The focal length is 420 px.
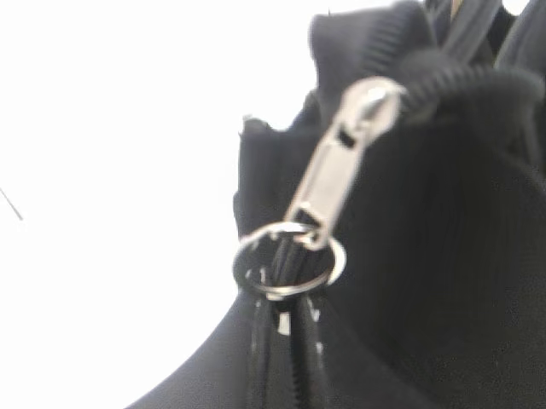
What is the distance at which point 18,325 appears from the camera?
27.4 centimetres

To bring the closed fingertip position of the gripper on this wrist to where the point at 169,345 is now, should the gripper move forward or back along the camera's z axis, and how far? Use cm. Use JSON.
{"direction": "forward", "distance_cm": 13.9}

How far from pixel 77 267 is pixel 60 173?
0.12 metres

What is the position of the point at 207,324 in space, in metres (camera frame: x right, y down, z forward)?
(-0.041, 0.085, 0.267)

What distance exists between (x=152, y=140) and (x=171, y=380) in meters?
0.37

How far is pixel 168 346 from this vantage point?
25.8 cm

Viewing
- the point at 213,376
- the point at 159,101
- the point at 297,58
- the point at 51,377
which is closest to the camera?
the point at 213,376

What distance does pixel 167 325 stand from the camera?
0.881ft

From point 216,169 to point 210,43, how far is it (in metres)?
0.14

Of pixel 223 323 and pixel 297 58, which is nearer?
pixel 223 323

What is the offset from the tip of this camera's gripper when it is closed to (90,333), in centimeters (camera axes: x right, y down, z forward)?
(-11.8, 5.5, 14.7)

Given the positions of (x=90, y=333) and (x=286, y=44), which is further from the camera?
(x=286, y=44)

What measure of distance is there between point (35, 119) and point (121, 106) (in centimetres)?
7.3

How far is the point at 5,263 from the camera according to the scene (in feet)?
1.02

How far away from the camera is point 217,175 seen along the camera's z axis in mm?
374

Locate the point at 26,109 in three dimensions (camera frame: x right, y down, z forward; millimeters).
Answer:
(-202, -66, 347)

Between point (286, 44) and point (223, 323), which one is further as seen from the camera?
point (286, 44)

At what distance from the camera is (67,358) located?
256 mm

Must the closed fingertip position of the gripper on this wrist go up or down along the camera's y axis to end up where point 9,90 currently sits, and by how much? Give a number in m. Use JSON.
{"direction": "up", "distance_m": 0.114}

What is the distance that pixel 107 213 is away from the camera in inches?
13.56

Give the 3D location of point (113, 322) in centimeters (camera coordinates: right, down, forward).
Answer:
(-10.3, 8.5, 27.2)

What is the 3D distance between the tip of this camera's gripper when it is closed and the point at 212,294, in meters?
0.17

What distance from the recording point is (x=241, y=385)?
0.218ft

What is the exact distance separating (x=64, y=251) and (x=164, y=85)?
0.18m

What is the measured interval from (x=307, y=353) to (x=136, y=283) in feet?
0.79

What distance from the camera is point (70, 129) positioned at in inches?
14.90

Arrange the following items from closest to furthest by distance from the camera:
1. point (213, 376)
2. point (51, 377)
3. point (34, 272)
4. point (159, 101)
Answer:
point (213, 376)
point (51, 377)
point (34, 272)
point (159, 101)
